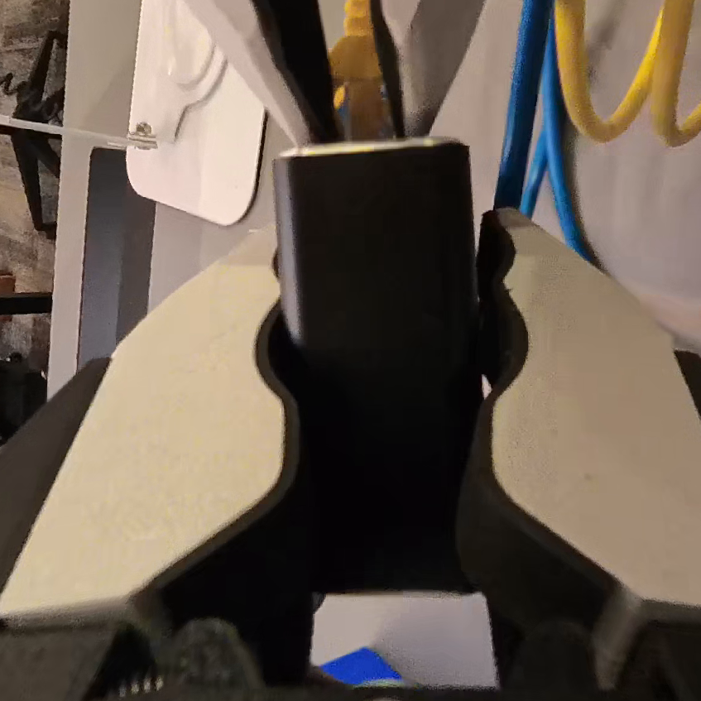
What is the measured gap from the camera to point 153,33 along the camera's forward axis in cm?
46.9

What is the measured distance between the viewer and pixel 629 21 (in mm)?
232

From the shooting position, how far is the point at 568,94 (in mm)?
141

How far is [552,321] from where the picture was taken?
0.095 meters

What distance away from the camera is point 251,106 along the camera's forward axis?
398 millimetres

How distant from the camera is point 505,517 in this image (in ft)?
0.233

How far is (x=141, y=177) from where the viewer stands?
0.500 m

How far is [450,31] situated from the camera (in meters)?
0.080
